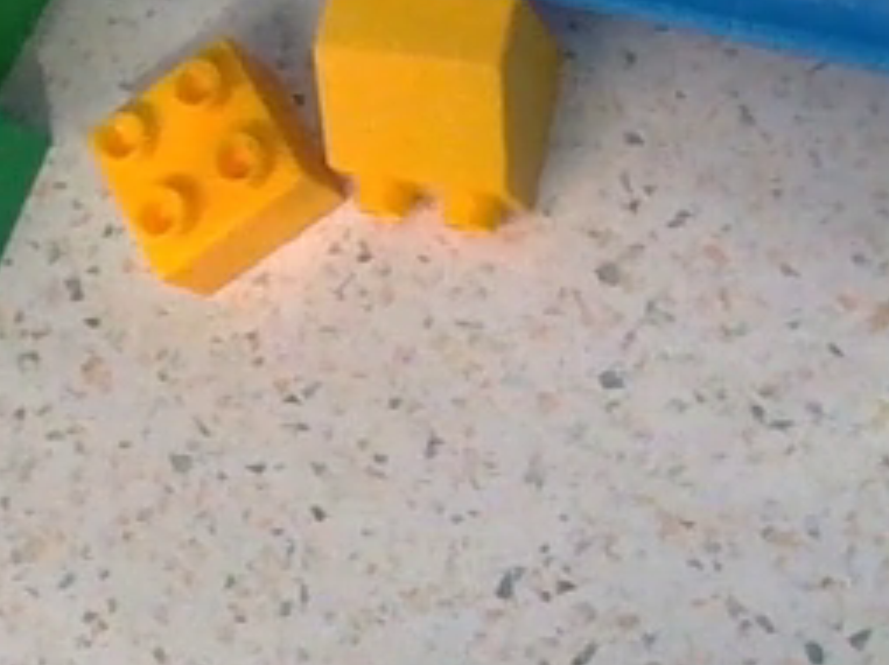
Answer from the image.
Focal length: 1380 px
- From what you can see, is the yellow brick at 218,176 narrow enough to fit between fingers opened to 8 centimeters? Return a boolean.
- True
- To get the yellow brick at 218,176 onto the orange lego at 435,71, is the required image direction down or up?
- Up
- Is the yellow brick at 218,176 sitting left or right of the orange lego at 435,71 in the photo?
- Left
